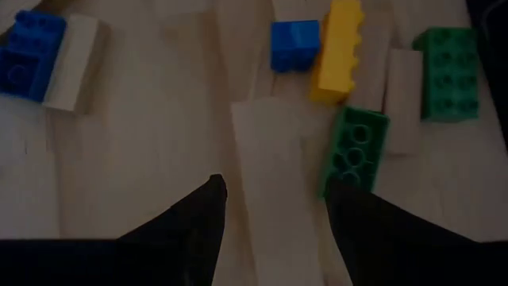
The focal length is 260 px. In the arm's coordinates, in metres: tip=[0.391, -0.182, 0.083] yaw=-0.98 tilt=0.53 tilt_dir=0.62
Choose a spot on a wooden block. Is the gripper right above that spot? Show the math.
Wooden block: at (270, 182)
Going straight down, the gripper lands at: (271, 191)
Gap right in the image ≈ -0.001 m
Gap up in the image ≈ 0.007 m
Image right, in the arm's axes = (cos(yaw), sin(yaw)) = (cos(-0.98), sin(-0.98)) = (0.557, -0.830)
Image up, in the arm's axes = (-sin(yaw), cos(yaw)) = (0.830, 0.557)
Move = gap right × image right + gap up × image up = -0.001 × (0.557, -0.830) + 0.007 × (0.830, 0.557) = (0.005, 0.005) m
Goal = tip + move = (0.391, -0.182) + (0.005, 0.005) = (0.396, -0.177) m
Distance to move = √(0.005² + 0.005²) = 0.007 m
Lined up (within 0.02 m)? 0.007 < 0.02, so yes
